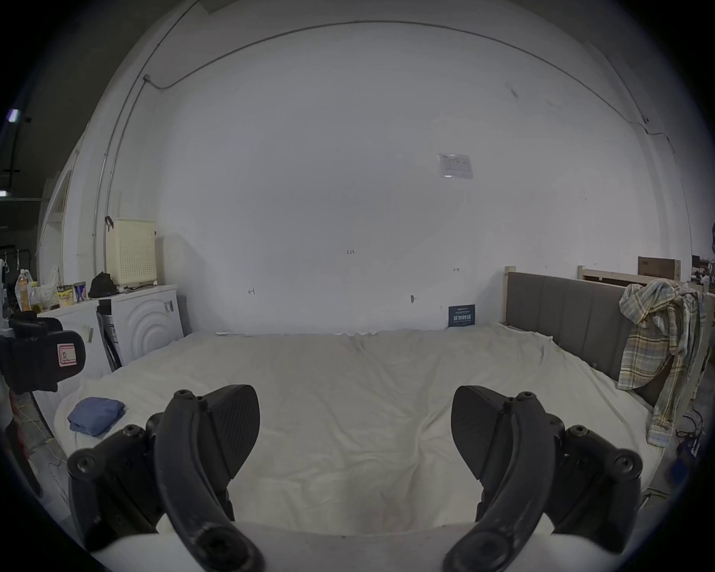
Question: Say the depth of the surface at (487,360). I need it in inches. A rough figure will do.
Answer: 28 in.

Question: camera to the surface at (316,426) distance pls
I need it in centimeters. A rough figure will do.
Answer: 46 cm.

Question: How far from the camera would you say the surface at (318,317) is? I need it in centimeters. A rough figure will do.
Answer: 126 cm.

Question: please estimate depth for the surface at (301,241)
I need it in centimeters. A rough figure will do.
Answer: 122 cm.

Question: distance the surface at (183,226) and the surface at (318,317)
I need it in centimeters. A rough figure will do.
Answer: 125 cm.

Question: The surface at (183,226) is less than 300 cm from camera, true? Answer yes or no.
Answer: Yes.

